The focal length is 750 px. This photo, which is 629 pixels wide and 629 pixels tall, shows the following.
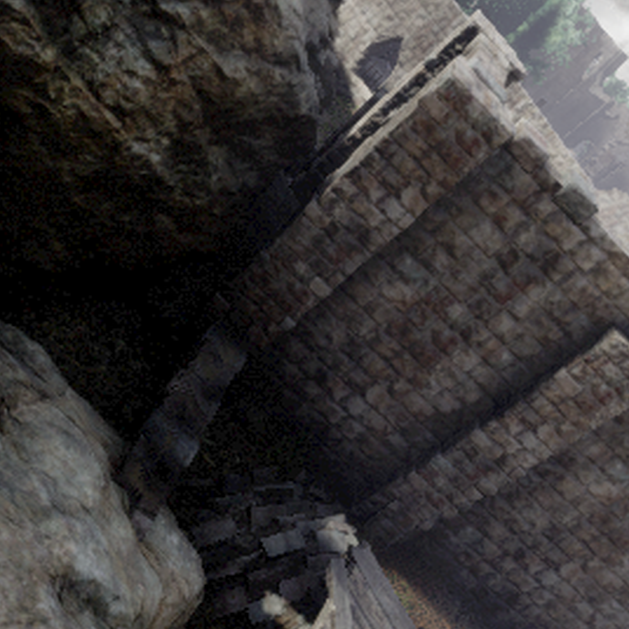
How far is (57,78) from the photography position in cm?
991

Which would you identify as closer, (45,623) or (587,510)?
(45,623)

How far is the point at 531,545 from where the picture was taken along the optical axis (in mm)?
15221

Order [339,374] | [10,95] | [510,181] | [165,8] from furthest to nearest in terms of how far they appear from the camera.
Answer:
[339,374] > [510,181] > [165,8] > [10,95]

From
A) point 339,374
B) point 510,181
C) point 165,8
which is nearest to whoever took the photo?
point 165,8

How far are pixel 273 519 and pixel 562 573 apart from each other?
22.0 feet

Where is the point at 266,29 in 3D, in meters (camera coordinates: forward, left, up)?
(11.21, 0.66, 4.25)

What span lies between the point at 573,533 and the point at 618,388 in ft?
12.8

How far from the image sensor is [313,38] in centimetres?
1581

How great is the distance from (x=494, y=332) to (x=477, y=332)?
29 cm

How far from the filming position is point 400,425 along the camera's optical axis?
1450 centimetres

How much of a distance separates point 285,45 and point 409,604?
10658 mm

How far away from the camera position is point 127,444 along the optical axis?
10.9 m

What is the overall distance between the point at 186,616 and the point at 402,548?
6.84m

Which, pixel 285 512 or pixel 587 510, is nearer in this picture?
pixel 285 512

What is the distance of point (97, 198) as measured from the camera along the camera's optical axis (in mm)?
11801

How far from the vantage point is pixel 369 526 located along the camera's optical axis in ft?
50.1

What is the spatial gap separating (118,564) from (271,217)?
22.0 feet

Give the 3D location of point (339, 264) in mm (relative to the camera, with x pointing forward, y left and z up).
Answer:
(12732, -484, 861)

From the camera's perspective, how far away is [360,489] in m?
15.5

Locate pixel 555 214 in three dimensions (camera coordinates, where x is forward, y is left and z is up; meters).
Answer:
(11.71, -3.91, 1.60)

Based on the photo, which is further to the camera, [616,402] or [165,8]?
[616,402]

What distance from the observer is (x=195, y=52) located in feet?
35.4
